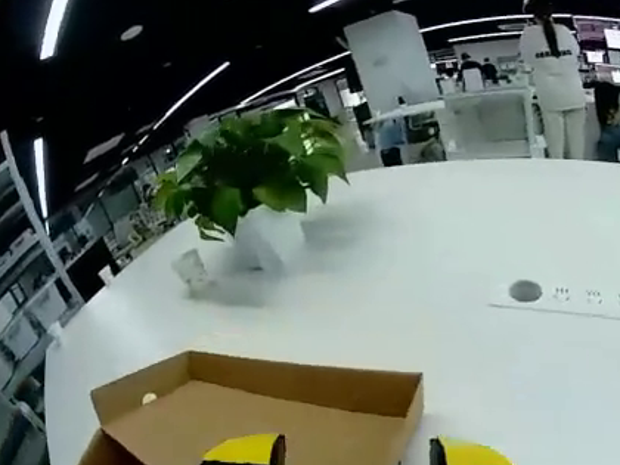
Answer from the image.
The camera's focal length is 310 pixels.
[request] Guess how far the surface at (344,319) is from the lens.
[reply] ~383 millimetres
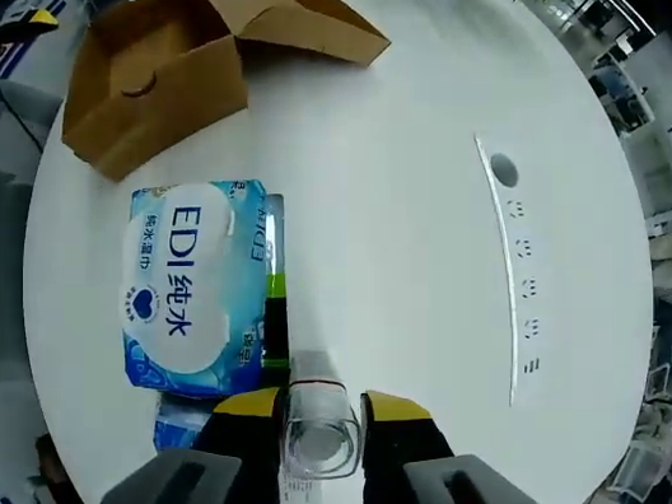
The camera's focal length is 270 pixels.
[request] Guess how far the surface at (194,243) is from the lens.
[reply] ~135 millimetres
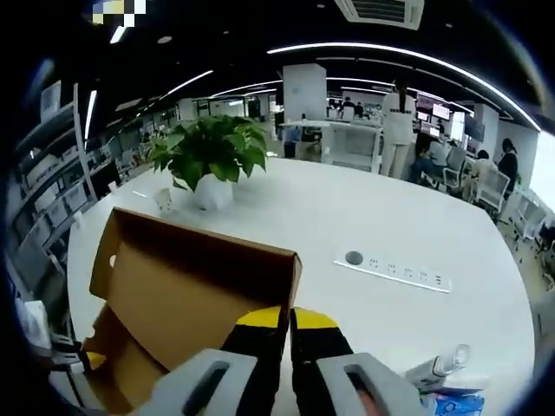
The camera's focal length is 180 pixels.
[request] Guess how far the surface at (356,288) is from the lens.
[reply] ~311 millimetres
